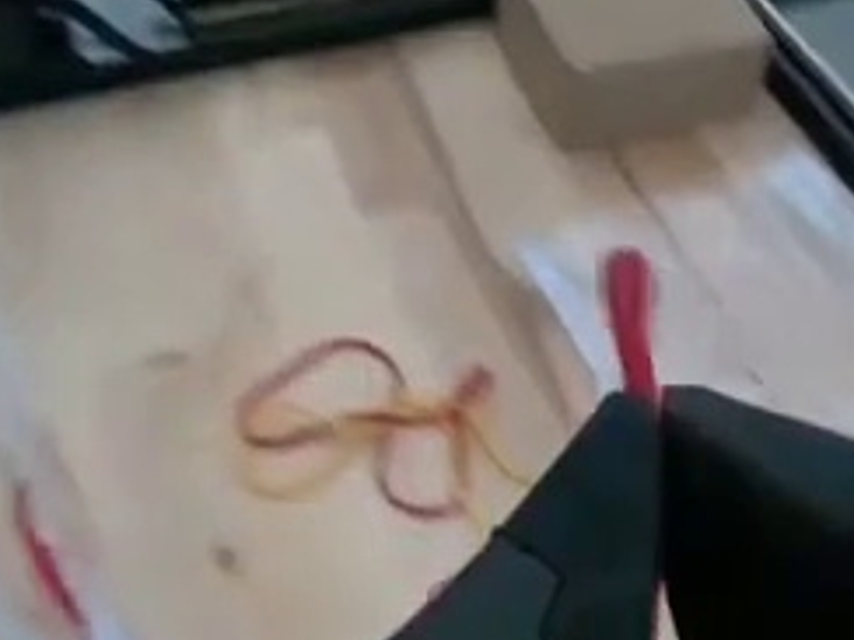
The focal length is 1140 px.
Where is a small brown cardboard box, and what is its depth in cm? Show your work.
Pixel: (624, 26)
Edge pixels: (507, 51), (760, 19)
Apparent size = √((760 − 507)² + (51 − 19)²) = 255 px
Real size ≈ 12.7 cm
Distance from the camera = focal length × real size ÷ apparent size = 1140 × 12.7 ÷ 255 = 56.8 cm
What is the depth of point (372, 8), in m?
0.605
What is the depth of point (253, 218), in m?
0.513
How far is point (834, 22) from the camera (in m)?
1.889
